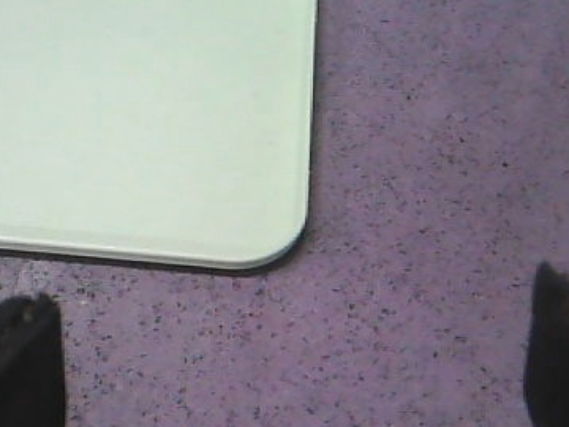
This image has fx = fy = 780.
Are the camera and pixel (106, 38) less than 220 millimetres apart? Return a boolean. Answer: False
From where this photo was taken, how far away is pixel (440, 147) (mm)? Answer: 423
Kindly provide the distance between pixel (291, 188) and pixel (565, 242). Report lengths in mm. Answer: 135
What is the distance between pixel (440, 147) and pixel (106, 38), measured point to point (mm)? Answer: 209
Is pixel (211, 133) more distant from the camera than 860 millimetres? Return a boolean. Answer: False
